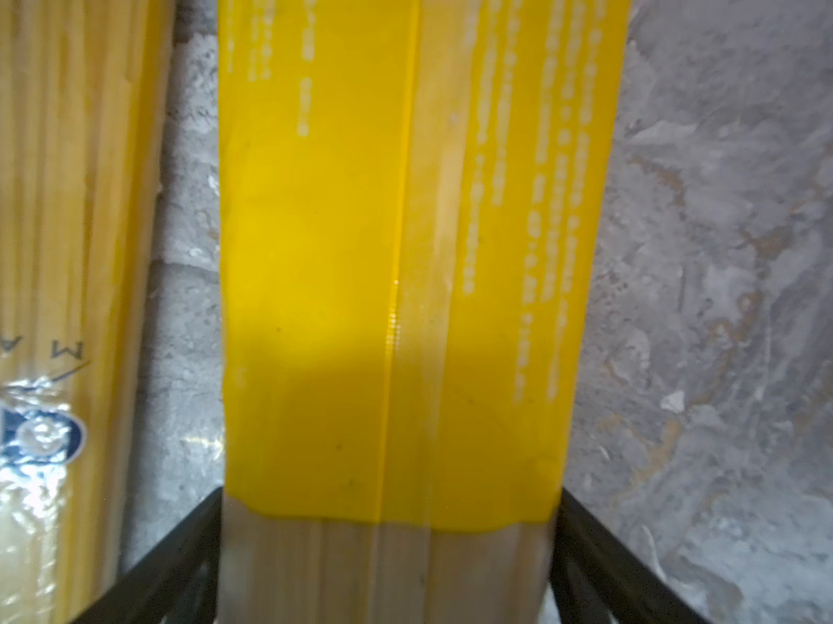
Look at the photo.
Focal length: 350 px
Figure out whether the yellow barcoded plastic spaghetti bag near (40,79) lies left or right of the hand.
left

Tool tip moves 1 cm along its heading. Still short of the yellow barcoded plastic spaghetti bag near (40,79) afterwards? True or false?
true

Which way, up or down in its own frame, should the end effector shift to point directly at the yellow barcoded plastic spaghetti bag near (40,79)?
up

